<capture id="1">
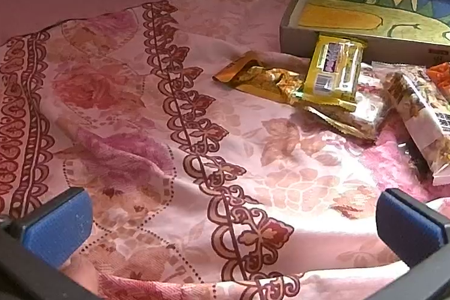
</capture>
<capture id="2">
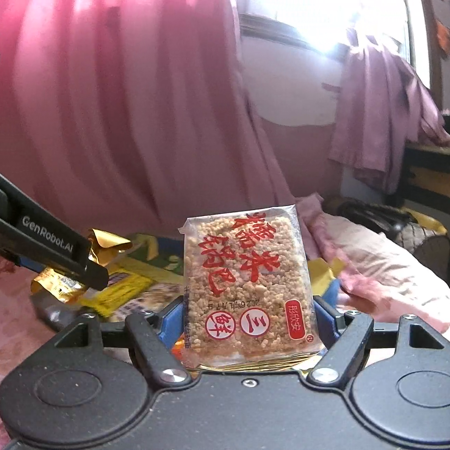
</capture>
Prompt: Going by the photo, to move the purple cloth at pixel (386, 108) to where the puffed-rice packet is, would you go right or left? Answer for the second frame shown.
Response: left

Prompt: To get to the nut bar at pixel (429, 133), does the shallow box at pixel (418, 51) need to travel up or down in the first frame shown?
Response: down

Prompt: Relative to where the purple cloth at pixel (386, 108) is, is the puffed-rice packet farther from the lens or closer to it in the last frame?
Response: closer

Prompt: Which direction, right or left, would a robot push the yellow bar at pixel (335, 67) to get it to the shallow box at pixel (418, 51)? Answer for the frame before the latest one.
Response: right

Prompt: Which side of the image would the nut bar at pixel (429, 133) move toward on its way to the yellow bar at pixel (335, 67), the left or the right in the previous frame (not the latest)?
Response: left

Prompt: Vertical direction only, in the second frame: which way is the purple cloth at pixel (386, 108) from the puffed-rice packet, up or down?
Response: up

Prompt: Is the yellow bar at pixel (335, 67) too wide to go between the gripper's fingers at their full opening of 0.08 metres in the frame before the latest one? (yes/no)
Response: No

